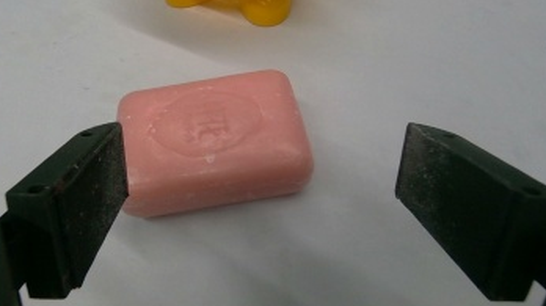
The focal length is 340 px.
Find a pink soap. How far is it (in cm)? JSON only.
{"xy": [218, 153], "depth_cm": 12.7}
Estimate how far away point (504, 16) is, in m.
0.198
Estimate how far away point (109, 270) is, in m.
0.134
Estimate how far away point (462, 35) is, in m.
0.192
